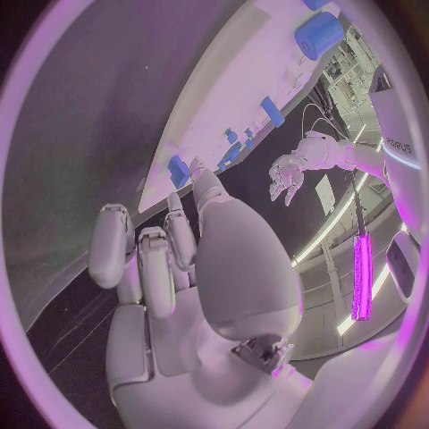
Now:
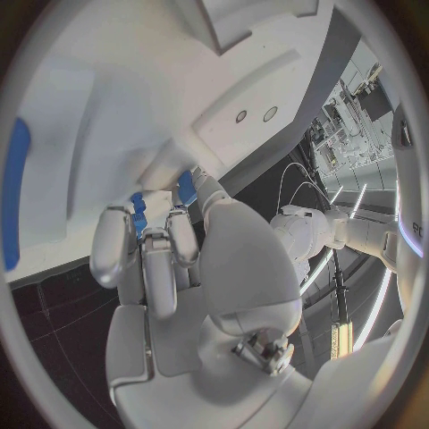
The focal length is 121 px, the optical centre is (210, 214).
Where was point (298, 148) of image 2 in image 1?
[314, 90]
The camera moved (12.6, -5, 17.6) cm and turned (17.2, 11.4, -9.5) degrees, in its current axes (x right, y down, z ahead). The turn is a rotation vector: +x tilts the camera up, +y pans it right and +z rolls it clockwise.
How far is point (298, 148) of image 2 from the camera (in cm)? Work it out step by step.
Same point in image 1: (314, 90)
Lens distortion: too large to triangulate
Estimated depth ~ 55.5 cm
